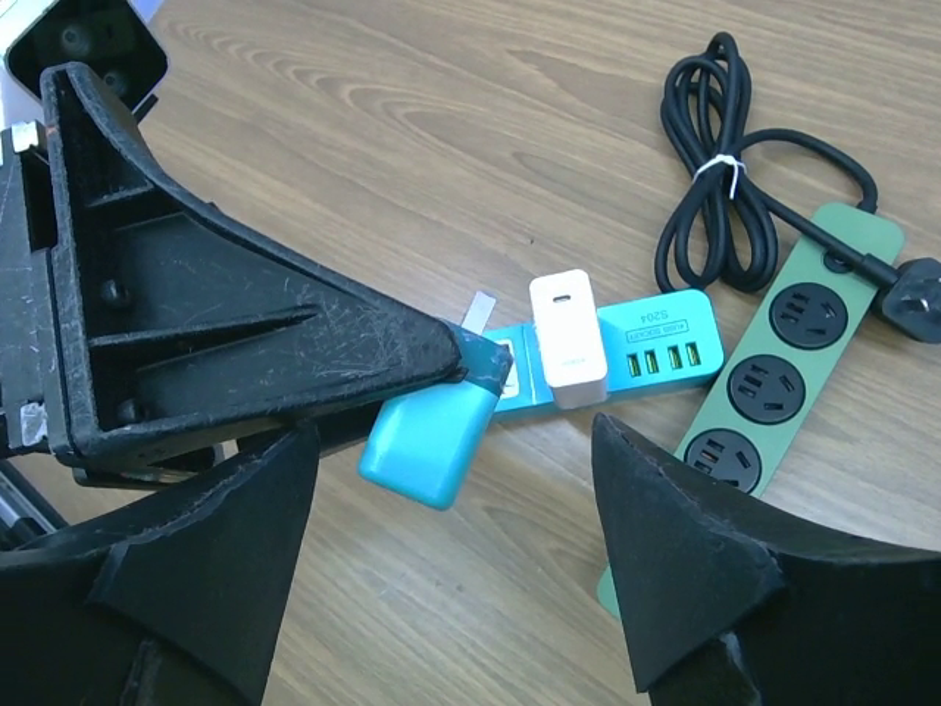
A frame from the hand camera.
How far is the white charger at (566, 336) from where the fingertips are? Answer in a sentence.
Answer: The white charger at (566, 336) lies roughly 13.2 cm from the fingertips.
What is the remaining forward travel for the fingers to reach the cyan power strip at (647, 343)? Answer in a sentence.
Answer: The approach depth from the fingertips to the cyan power strip at (647, 343) is about 12.6 cm.
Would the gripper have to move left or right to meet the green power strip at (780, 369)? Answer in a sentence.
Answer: The green power strip at (780, 369) lies to the gripper's right.
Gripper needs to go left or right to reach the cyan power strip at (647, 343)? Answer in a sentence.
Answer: Relative to the gripper, the cyan power strip at (647, 343) is on the right.
